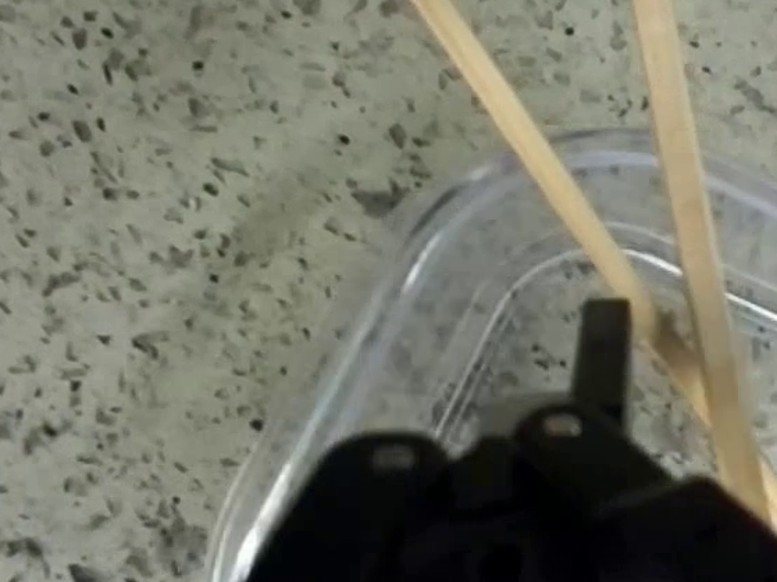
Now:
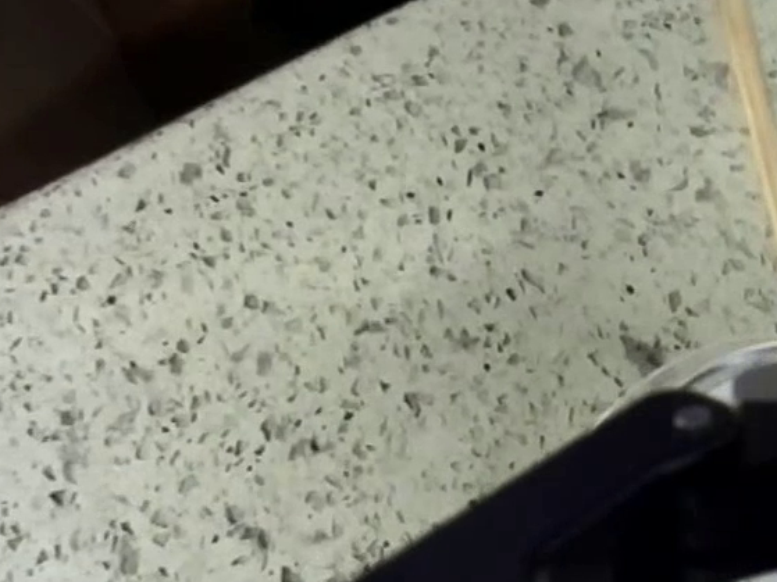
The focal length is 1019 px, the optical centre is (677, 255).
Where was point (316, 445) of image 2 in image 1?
[51, 429]
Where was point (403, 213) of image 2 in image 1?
[44, 139]
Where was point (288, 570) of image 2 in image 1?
[77, 567]
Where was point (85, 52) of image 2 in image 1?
out of view
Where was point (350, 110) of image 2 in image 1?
out of view
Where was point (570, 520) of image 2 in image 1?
on the gripper
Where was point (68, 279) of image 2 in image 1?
out of view
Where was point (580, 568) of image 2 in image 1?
on the gripper
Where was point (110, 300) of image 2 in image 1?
out of view
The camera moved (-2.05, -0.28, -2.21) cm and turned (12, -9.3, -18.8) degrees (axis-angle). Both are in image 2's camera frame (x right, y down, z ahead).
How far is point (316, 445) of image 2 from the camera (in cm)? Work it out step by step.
In image 1: (51, 429)
Lens distortion: small
With the camera's turn undone = (51, 429) rotated by (-12, 9.3, 18.8) degrees = (186, 451)
Disparity in x = 186 - 316 = -130 px
Pixels from centre = 186 - 677 = -491 px
Depth = (focal length * move right - pixels from centre * move ahead) / disparity = (1019 * (-2.05) - (-491) * (-2.21)) / (-130) = (-2088.95 - 1085.11) / (-130) = -3174.06 / (-130) = 24.4 cm
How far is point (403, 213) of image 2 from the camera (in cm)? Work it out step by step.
In image 1: (44, 139)
Lens distortion: small
With the camera's turn undone = (44, 139) rotated by (-12, 9.3, 18.8) degrees = (291, 197)
Disparity in x = 291 - 403 = -112 px
Pixels from centre = 291 - 677 = -386 px
Depth = (focal length * move right - pixels from centre * move ahead) / disparity = (1019 * (-2.05) - (-386) * (-2.21)) / (-112) = (-2088.95 - 853.06) / (-112) = -2942.01 / (-112) = 26.3 cm
